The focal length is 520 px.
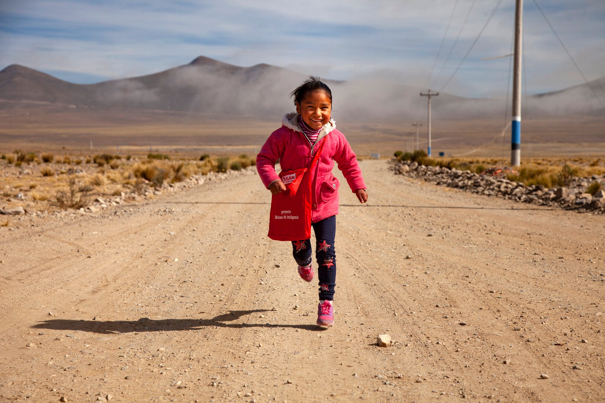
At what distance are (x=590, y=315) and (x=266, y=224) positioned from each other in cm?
598

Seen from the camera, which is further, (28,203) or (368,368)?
(28,203)

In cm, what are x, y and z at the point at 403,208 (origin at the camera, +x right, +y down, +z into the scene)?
(223, 15, 1154)

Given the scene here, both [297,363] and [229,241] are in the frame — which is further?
[229,241]

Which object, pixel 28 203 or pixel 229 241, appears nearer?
pixel 229 241

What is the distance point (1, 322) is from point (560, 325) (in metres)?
4.33

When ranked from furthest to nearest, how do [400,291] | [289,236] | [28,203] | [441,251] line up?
[28,203] → [441,251] → [400,291] → [289,236]

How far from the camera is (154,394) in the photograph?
2.86m

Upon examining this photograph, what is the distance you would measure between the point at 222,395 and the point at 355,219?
7.19m

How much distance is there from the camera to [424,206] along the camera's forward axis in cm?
1185

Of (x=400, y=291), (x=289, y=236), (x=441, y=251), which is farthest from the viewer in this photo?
(x=441, y=251)

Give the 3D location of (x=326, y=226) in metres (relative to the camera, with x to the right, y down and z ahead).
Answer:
(0.19, 0.20, 4.12)

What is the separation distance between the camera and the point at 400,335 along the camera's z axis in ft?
12.4

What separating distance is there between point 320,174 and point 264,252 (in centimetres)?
312

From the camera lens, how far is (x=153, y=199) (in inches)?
565

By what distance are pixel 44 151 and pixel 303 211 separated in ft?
226

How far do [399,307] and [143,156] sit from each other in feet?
175

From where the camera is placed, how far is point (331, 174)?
13.7 ft

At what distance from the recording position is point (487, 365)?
10.5 feet

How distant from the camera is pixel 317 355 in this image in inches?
136

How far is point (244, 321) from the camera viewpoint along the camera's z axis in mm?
4195

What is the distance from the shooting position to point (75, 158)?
42562 millimetres

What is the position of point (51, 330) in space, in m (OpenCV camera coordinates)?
(-1.90, 0.98, 3.93)
